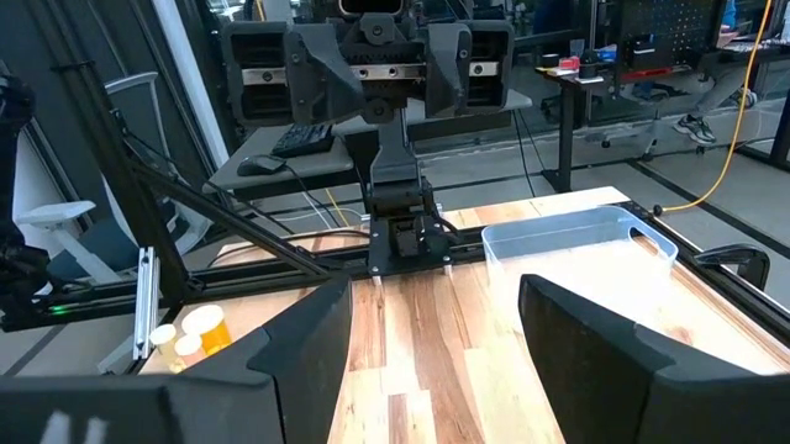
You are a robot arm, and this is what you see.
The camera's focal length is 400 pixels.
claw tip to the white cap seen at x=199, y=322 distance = 447 mm
